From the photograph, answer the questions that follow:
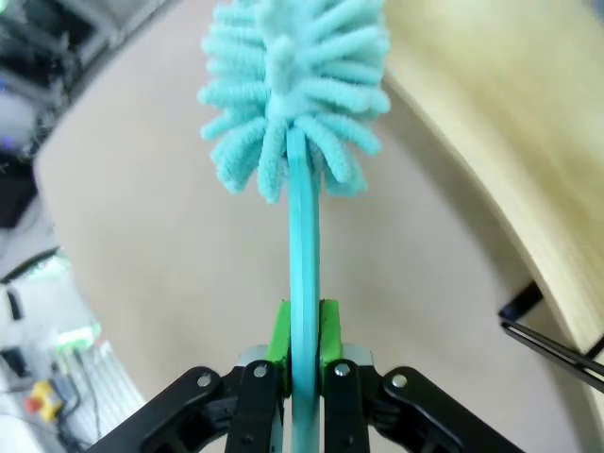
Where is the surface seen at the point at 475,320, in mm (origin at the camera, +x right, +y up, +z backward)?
(176, -89, -309)

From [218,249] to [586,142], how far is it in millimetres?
357

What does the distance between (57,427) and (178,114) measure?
2.662ft

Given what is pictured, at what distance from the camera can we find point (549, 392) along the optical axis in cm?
28.1

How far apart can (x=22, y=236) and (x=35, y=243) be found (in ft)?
0.578

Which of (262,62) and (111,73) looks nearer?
(262,62)

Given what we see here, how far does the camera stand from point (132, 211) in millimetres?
404

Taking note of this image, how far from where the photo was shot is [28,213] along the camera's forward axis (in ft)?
5.137

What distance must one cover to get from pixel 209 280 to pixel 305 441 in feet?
0.919

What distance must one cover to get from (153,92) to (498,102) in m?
0.415

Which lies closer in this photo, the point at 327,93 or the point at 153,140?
the point at 327,93

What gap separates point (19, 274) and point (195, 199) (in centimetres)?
42.6

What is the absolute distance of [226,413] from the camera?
0.098 meters

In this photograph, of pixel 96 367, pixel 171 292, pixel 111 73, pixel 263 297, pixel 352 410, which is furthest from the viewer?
pixel 96 367

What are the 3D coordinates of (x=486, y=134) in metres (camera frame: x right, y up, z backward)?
(0.105, 0.056, -0.169)

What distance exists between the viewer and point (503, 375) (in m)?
0.297

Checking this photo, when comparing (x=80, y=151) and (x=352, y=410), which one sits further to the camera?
(x=80, y=151)

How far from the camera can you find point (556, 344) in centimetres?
17.7

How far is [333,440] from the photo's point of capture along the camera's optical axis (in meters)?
0.077

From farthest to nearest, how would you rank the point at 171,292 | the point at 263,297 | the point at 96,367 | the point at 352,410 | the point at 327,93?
the point at 96,367, the point at 171,292, the point at 263,297, the point at 327,93, the point at 352,410

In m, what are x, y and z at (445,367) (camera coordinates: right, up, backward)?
(0.149, -0.139, -0.313)

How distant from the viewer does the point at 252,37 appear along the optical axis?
0.378ft

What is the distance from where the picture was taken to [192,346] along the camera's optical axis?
1.234 feet
